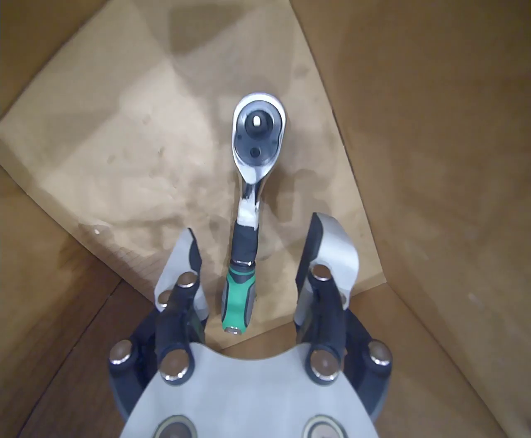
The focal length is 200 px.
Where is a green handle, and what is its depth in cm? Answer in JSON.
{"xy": [238, 292], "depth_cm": 16.9}
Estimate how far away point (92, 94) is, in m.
0.112
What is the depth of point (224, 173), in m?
0.142
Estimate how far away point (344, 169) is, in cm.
14.5
